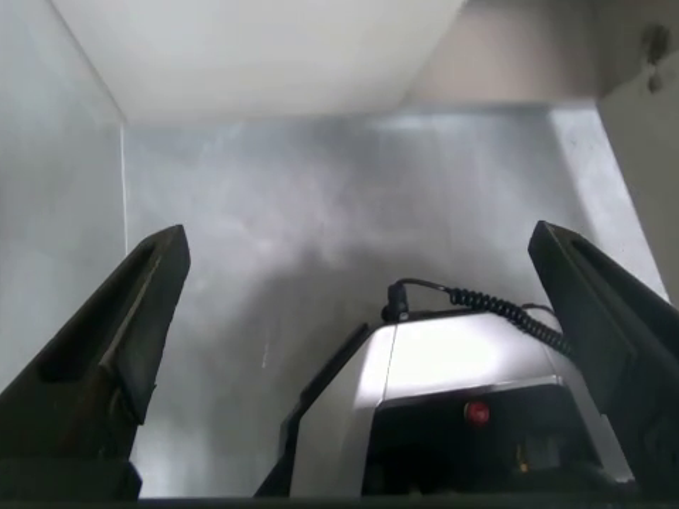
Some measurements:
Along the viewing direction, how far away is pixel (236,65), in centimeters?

53.6 centimeters

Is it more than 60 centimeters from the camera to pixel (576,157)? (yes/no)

Yes

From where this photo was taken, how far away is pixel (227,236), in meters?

0.788 meters

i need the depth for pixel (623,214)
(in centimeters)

94.4 centimeters

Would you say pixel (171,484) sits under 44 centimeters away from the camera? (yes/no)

No

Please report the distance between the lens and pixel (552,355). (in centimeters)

59.3 centimeters

